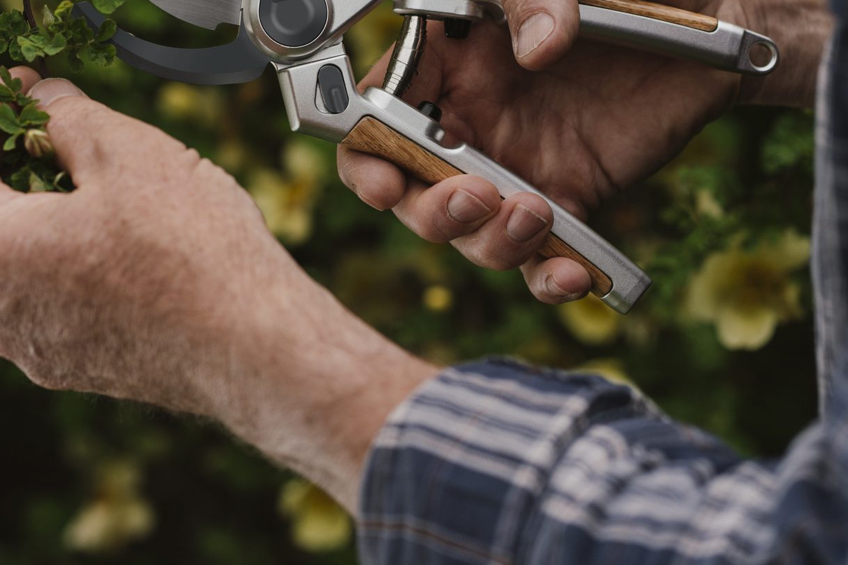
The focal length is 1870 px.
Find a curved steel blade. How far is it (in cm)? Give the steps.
Location: (185, 58)
Edge pixels: (75, 9), (261, 72)
Apparent size = √((261 - 75)² + (72 - 9)²) = 196 px
Actual size ≈ 5.8 cm
Distance = focal length × actual size / apparent size = 1870 × 5.8 / 196 = 55.3 cm
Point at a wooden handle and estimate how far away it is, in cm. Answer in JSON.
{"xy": [603, 0], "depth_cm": 57.3}
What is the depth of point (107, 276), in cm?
48.1
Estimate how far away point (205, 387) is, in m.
0.480
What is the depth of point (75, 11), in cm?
53.5
